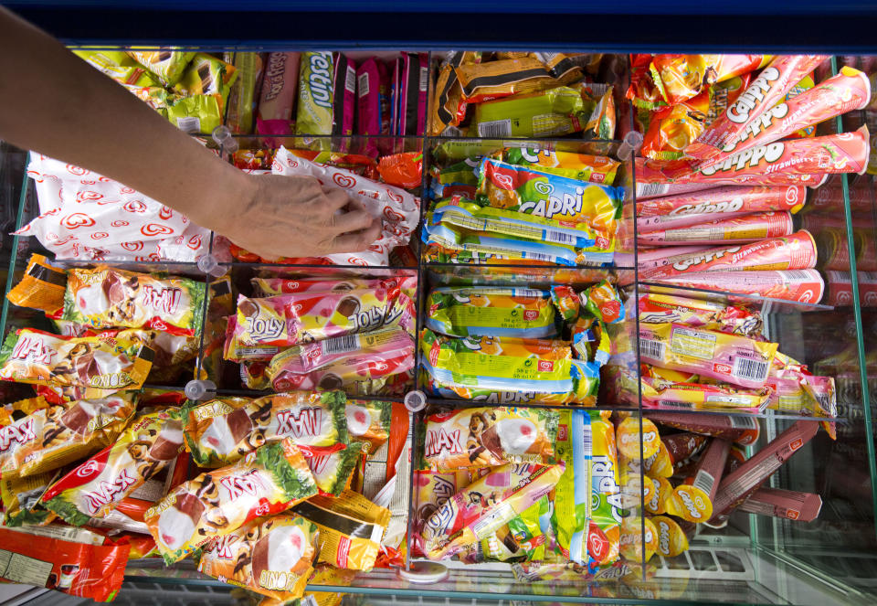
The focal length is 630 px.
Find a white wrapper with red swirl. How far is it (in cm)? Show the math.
Position in the image: (107, 218)
Opposite edges: (37, 196), (207, 249)
Apparent size = sqrt((207 - 37)^2 + (249 - 196)^2) = 178 px
Real size ≈ 17.7 cm
Depth = focal length * real size / apparent size = 630 * 17.7 / 178 = 62.6 cm
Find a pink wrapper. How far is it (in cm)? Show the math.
Position in the image: (744, 257)
Opposite edges: (641, 271), (815, 248)
Apparent size = sqrt((815 - 641)^2 + (271 - 248)^2) = 176 px
Real size ≈ 18.7 cm
Depth = focal length * real size / apparent size = 630 * 18.7 / 176 = 66.9 cm
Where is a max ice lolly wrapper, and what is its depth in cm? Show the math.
Position in the image: (230, 499)
Opposite edges: (153, 536), (305, 462)
Apparent size = sqrt((305 - 153)^2 + (536 - 462)^2) = 169 px
Real size ≈ 14.4 cm
Depth = focal length * real size / apparent size = 630 * 14.4 / 169 = 53.7 cm
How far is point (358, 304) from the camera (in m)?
0.62
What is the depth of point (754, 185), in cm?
66.6
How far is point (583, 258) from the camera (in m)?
0.63
